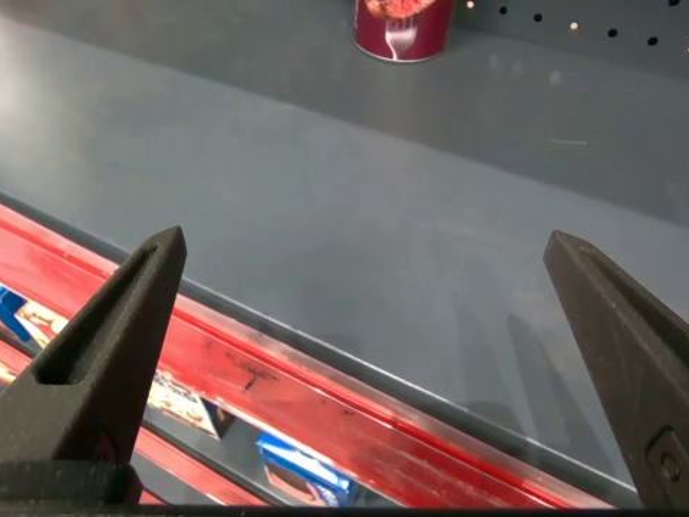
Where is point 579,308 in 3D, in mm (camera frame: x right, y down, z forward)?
(53, 11, 108)

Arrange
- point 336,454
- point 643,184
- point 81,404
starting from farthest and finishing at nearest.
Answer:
point 643,184
point 336,454
point 81,404

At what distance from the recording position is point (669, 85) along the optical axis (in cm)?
35.1

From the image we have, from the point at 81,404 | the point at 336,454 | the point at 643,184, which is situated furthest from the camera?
the point at 643,184

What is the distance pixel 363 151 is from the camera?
0.969 feet

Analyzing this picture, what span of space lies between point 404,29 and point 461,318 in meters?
0.231

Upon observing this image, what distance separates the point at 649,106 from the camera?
0.335 metres

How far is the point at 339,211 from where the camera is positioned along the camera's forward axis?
0.867ft

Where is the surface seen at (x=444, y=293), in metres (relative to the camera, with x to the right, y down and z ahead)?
(0.049, 0.017, 0.236)

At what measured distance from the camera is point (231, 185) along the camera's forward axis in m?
0.271

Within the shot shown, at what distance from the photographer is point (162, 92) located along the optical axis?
0.322 m

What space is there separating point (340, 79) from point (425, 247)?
0.516 feet

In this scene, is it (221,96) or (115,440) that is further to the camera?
(221,96)

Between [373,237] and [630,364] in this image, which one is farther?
[373,237]

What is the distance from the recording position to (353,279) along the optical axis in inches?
9.37

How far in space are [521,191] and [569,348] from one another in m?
0.101

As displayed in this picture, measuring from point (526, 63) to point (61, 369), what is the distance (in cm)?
38.2

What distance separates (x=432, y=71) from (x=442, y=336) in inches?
8.66

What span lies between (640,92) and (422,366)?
28.2cm

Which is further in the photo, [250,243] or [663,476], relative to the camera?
[250,243]

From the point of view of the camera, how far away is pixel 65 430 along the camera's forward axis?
6.6cm

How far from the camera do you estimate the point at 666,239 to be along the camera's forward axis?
266mm

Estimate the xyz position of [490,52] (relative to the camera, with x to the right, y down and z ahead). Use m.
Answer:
(0.114, -0.163, 0.373)
